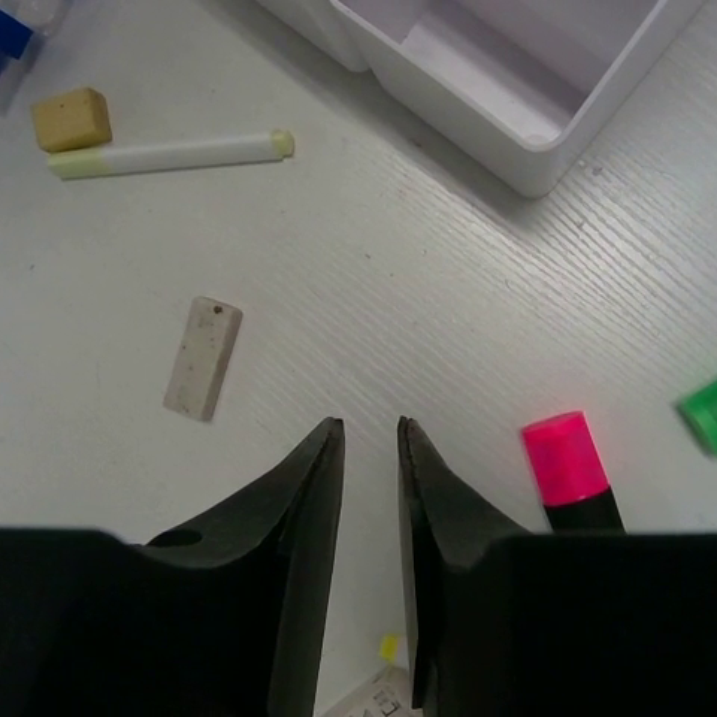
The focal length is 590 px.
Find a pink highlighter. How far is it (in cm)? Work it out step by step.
Location: (566, 460)
Edges: (538, 489), (603, 468)
Apparent size = sqrt((603 - 538)**2 + (489 - 468)**2) = 68 px
Real size ~ 2.7 cm
Distance from the camera = focal length * real size / apparent size = 590 * 2.7 / 68 = 23.4 cm
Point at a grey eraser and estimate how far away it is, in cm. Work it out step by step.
Location: (202, 356)
Edges: (186, 416), (219, 303)
Apparent size = sqrt((219 - 186)**2 + (416 - 303)**2) = 118 px
Real size ~ 5.4 cm
Distance from the camera = focal length * real size / apparent size = 590 * 5.4 / 118 = 27.0 cm
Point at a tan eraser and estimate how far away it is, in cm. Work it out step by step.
Location: (72, 120)
Edges: (35, 127), (108, 113)
Apparent size = sqrt((108 - 35)**2 + (127 - 113)**2) = 74 px
Real size ~ 3.5 cm
Distance from the camera = focal length * real size / apparent size = 590 * 3.5 / 74 = 27.9 cm
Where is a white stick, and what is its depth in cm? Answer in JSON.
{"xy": [172, 153], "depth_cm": 27.3}
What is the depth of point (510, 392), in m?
0.249
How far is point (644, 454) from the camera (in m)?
0.239
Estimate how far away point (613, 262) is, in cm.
23.9
